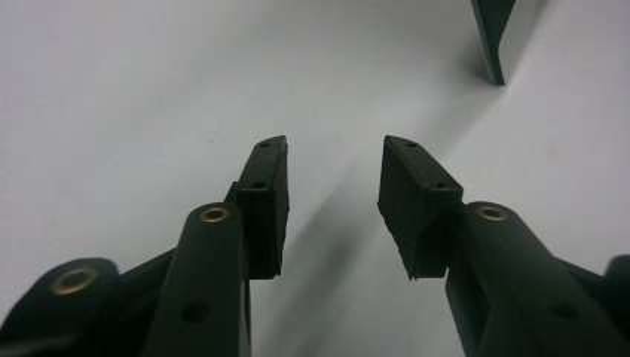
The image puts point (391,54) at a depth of 17.1 centimetres.
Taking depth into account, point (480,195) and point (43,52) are 22.5 centimetres apart.
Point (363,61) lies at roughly 16.8 centimetres from the camera.
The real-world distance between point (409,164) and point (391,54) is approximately 10.6 centimetres.
